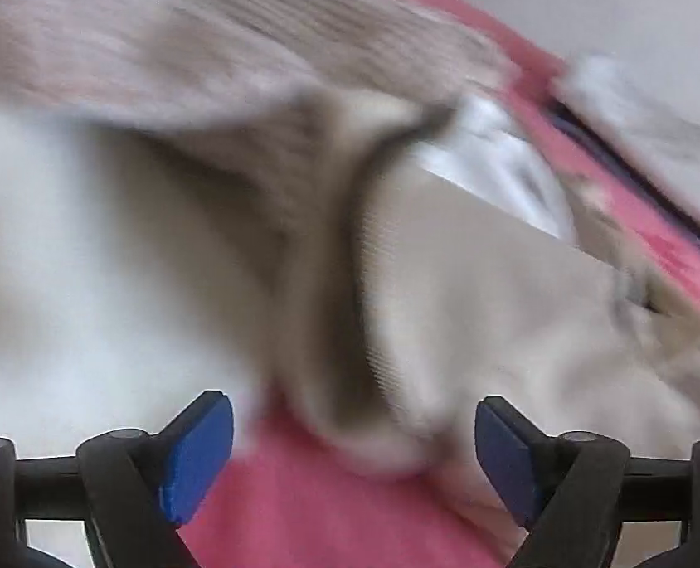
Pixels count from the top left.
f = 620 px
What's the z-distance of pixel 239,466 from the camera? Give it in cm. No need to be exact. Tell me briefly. Roughly 23 cm from the viewpoint.
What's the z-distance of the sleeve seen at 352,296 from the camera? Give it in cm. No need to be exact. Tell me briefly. Roughly 23 cm from the viewpoint.
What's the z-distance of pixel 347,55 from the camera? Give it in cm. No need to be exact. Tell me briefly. Roughly 32 cm from the viewpoint.
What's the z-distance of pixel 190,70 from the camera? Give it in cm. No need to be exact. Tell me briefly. Roughly 20 cm from the viewpoint.
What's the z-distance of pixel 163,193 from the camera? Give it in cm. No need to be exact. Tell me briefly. Roughly 23 cm from the viewpoint.
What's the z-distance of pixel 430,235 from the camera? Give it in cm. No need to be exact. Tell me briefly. Roughly 24 cm from the viewpoint.
